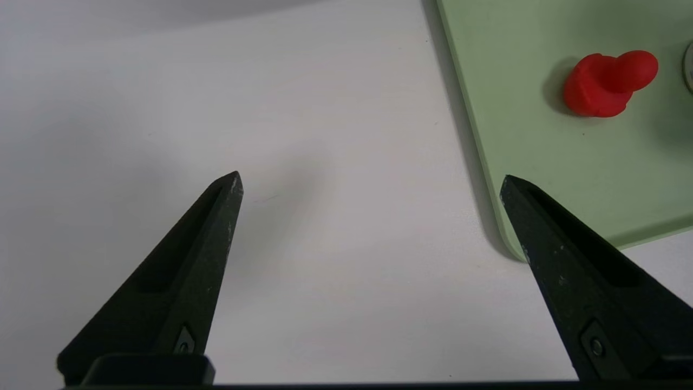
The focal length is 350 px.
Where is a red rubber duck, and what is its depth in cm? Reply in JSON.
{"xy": [605, 79], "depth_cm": 23.6}
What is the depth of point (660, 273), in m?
0.26
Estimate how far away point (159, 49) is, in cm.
23.6
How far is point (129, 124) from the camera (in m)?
0.23
